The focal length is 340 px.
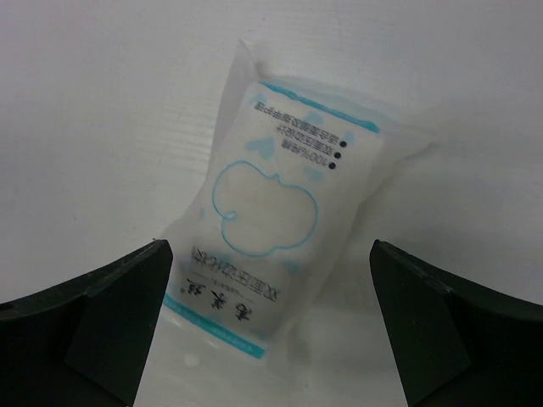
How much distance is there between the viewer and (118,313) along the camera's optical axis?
10.2cm

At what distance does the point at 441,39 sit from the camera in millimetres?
165

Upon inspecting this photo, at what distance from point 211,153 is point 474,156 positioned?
138 millimetres

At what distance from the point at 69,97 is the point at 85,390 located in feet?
0.59

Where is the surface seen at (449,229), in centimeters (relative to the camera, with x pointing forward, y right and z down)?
(17.2, 9.3, 1.4)

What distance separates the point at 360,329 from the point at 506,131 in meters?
0.13

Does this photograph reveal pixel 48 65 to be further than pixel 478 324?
Yes

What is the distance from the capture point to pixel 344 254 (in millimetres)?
182

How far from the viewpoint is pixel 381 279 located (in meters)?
0.14

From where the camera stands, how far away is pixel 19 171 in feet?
0.70

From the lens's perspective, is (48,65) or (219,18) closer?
(219,18)

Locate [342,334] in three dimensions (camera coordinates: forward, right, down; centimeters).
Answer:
(18.5, 4.1, 7.4)

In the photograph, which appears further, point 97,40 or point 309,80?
point 97,40

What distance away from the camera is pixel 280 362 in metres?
0.19

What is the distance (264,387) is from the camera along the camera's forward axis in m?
0.20

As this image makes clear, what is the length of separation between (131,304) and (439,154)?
0.515ft

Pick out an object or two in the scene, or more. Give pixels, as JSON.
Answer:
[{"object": "loose packet", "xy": [271, 212]}]

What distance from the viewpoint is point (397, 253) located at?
4.81 inches
